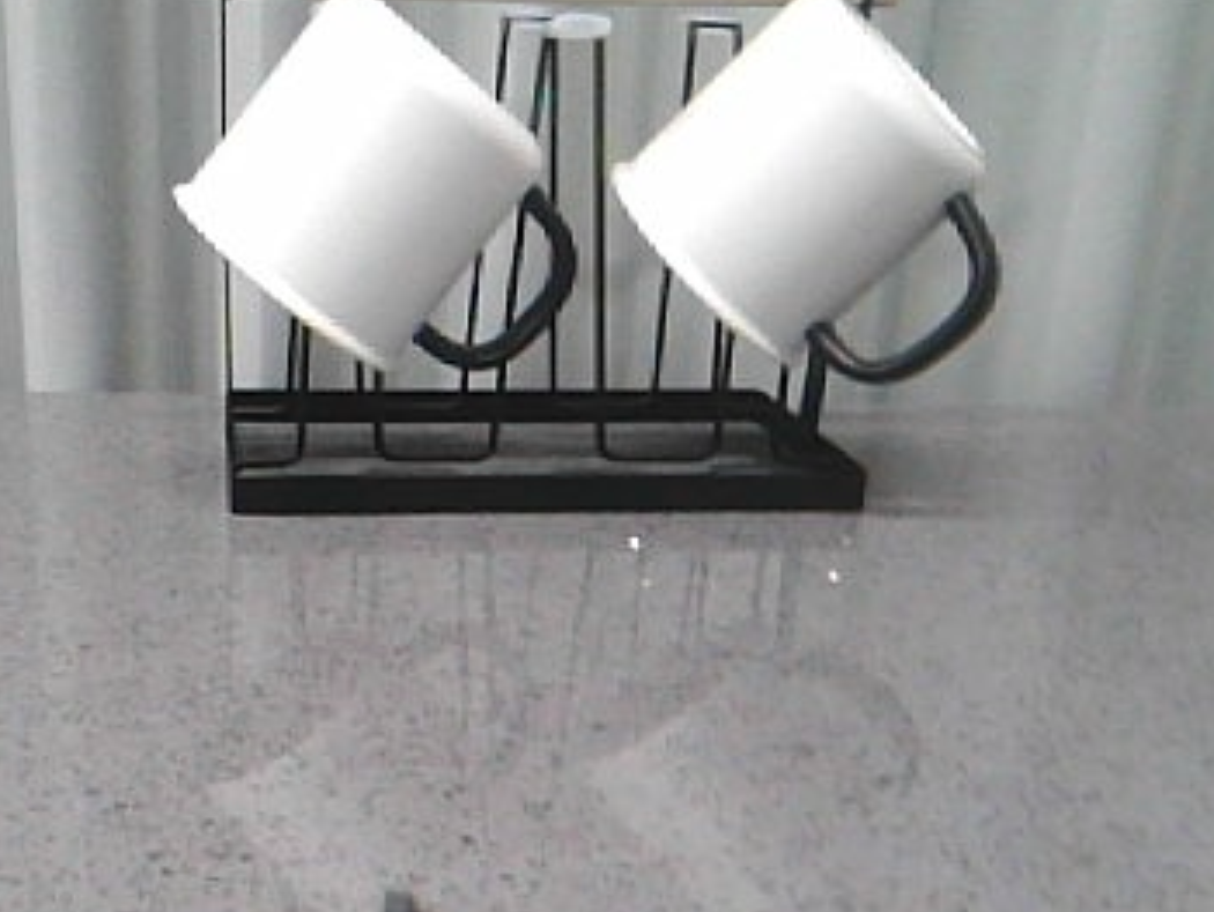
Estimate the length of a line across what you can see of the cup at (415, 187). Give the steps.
Physical size ≈ 8.5 cm
Opposite edges: (304, 320), (489, 99)
Size in pixels = sqrt((489 - 304)^2 + (320 - 99)^2) = 288 px
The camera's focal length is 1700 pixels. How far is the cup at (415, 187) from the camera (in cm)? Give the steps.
Depth = focal length * physical size / size in pixels = 1700 * 8.5 / 288 = 50.2 cm
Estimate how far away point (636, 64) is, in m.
0.70
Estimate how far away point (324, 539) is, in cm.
56.4
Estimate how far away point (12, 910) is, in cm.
34.2
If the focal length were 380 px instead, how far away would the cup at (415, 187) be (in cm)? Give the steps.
Depth = focal length * physical size / size in pixels = 380 * 8.5 / 288 = 11.2 cm
